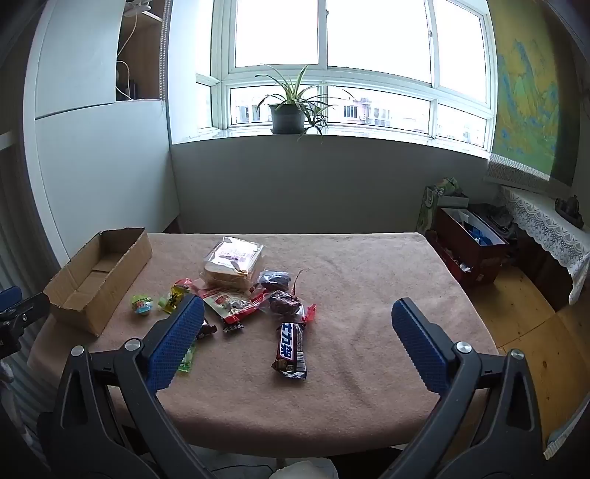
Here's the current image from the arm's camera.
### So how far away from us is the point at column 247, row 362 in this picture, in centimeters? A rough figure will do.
24 cm

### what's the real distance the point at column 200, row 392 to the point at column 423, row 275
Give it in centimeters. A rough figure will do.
40 cm

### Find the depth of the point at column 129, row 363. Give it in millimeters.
51 mm

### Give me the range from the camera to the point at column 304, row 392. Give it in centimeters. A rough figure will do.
21 cm

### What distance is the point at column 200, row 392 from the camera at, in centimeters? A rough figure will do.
20 cm

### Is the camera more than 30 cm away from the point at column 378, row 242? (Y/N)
Y

